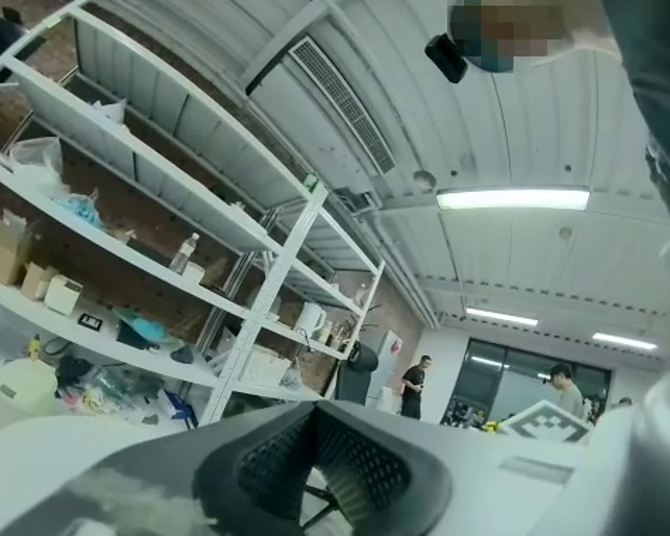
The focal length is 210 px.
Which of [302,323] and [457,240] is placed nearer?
[302,323]

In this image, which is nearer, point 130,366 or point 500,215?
point 130,366

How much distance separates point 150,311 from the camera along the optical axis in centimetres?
110.9

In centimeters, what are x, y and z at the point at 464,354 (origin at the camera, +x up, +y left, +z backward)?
(-186.3, -296.2, -423.0)

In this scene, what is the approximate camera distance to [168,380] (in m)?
1.083

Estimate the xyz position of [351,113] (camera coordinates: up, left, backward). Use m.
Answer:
(1.180, -0.153, -1.470)

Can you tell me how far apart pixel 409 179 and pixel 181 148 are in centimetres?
204.9

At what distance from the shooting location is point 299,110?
1484 millimetres

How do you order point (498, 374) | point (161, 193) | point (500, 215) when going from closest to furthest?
point (161, 193) < point (500, 215) < point (498, 374)

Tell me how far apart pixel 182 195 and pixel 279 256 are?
0.659m

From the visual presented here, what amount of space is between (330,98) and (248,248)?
4.056ft

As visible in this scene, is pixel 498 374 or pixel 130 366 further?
pixel 498 374

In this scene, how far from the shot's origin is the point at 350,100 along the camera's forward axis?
1.398m

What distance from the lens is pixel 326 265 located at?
2.305 metres

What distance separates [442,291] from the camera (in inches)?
135.28

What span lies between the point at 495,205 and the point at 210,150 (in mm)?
2103

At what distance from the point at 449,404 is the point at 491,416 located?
3.165ft

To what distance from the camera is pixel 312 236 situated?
72.53 inches

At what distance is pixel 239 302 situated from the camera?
5.206 feet

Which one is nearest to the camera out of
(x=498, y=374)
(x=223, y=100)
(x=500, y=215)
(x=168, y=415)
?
(x=168, y=415)

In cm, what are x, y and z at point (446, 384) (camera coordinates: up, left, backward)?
(-243.5, -247.5, -398.8)

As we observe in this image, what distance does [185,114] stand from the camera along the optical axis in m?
0.936

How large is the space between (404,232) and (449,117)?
1.615 m
